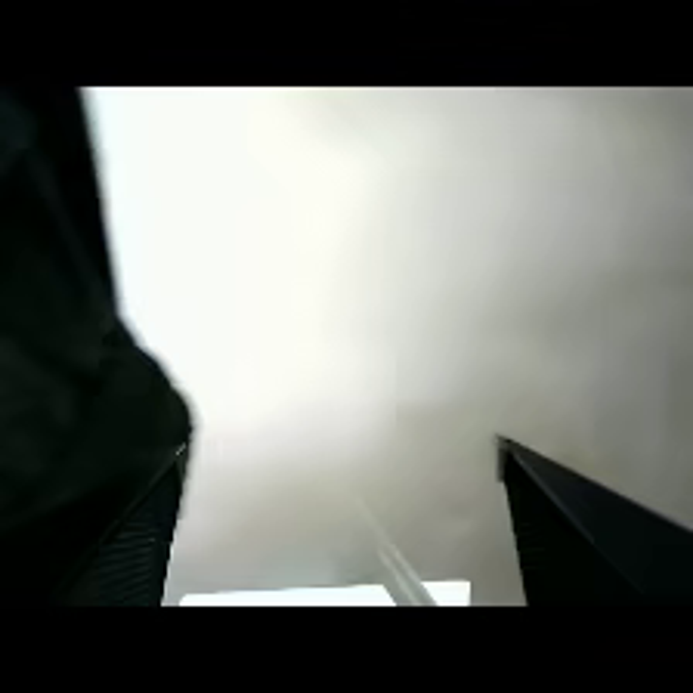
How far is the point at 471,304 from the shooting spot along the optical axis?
0.36m

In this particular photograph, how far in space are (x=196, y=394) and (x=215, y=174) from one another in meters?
0.10

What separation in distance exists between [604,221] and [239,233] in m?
0.19

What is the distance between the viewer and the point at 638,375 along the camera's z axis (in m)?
0.40

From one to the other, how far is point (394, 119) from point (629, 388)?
0.632 ft

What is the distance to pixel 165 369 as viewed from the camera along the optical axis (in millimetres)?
322

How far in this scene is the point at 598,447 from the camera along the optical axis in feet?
1.31

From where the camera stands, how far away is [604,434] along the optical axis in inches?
15.72

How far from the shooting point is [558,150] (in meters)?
0.36

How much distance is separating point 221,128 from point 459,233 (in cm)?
12.1

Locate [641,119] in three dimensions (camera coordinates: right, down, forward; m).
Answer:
(0.160, -0.120, 0.372)

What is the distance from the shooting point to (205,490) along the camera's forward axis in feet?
1.11

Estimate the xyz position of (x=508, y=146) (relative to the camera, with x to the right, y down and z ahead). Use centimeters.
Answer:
(8.8, -10.1, 35.3)

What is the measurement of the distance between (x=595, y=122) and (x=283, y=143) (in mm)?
160

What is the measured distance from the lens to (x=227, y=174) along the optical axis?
0.31 meters

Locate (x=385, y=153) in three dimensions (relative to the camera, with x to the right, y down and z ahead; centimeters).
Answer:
(2.8, -9.2, 33.2)

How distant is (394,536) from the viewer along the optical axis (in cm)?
37.5

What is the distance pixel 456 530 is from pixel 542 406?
0.257ft
